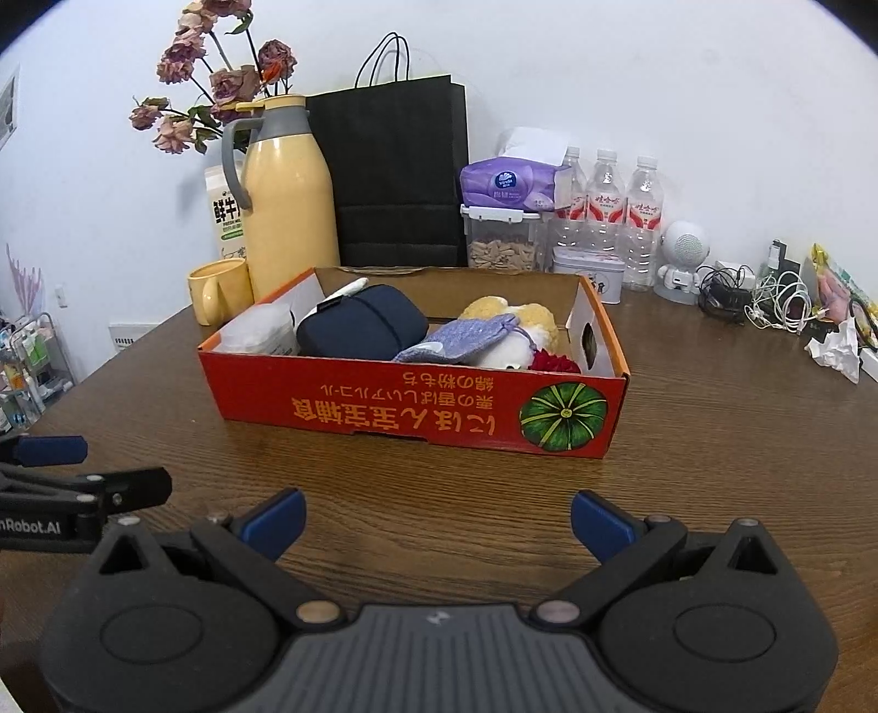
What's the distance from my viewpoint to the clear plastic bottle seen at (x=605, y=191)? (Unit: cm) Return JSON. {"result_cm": 54.6}
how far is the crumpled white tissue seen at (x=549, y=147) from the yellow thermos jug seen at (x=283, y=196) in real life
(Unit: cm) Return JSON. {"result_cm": 37.9}
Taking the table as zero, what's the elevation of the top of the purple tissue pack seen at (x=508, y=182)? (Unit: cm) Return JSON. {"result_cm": 18.8}
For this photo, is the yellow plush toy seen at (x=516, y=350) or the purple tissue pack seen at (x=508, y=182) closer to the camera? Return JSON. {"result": "yellow plush toy"}
